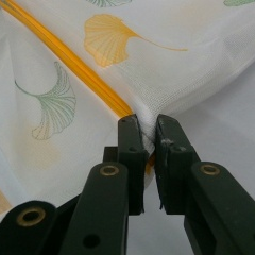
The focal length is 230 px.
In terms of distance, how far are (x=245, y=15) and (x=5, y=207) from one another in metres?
0.234

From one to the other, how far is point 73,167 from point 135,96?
77 millimetres

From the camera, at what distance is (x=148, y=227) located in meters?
0.135

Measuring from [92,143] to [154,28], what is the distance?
0.345 feet

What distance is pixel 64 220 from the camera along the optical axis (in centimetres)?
6.3

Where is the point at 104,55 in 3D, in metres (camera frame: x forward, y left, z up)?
(0.138, 0.014, 0.043)

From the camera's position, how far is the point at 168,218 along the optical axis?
0.440ft

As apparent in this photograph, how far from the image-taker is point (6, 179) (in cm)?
18.1

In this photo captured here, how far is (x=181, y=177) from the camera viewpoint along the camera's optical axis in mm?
76

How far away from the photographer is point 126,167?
73mm

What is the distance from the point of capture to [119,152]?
0.256 ft

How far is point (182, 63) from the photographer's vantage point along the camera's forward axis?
0.142 m

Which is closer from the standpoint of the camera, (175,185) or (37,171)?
(175,185)

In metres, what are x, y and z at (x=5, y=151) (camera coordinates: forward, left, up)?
(0.189, 0.099, -0.019)

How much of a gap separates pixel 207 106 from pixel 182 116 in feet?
0.059

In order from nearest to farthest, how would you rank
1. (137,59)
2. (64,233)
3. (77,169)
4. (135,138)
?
1. (64,233)
2. (135,138)
3. (137,59)
4. (77,169)

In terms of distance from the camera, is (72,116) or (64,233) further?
(72,116)
